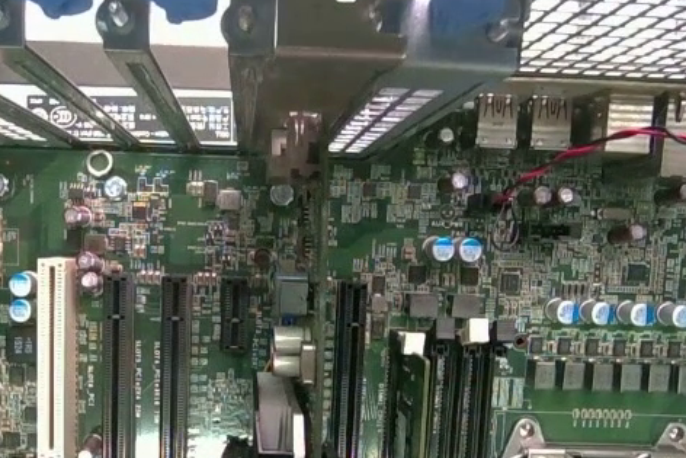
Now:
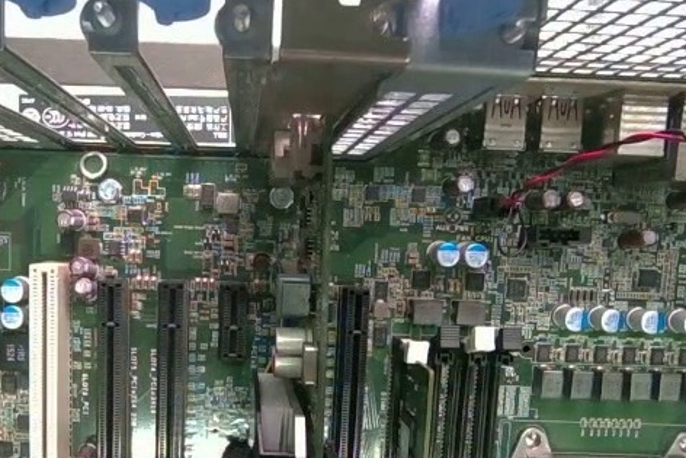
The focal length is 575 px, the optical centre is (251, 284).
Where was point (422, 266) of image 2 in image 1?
[418, 261]
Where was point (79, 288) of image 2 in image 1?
[85, 282]
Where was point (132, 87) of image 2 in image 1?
[142, 85]
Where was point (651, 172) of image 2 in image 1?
[639, 169]
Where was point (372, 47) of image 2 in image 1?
[366, 44]
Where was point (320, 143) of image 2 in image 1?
[317, 141]
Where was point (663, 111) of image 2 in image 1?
[649, 109]
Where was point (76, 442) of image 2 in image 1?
[81, 433]
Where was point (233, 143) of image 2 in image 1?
[234, 141]
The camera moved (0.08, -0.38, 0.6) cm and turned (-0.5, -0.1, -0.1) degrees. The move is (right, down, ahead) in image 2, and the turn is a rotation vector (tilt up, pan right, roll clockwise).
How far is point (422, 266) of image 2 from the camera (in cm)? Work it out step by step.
Same point in image 1: (418, 261)
Lens distortion: small
With the camera's turn undone = (418, 261) rotated by (0.5, 0.1, 0.1) degrees = (419, 256)
Parallax in y = 256 - 266 = -10 px
Pixels from centre = 256 - 284 = -28 px
Depth = (focal length * move down - pixels from centre * move ahead) / parallax = (575 * (-0.38) - (-28) * 0.6) / (-10) = (-218.5 - (-16.8)) / (-10) = -201.7 / (-10) = 20.2 cm
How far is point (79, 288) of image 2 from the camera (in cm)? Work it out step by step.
Same point in image 1: (85, 282)
Lens distortion: small
With the camera's turn undone = (85, 282) rotated by (0.5, 0.1, 0.1) degrees = (86, 277)
Parallax in y = 277 - 288 = -11 px
Pixels from centre = 277 - 284 = -7 px
Depth = (focal length * move down - pixels from centre * move ahead) / parallax = (575 * (-0.38) - (-7) * 0.6) / (-11) = (-218.5 - (-4.2)) / (-11) = -214.3 / (-11) = 19.5 cm
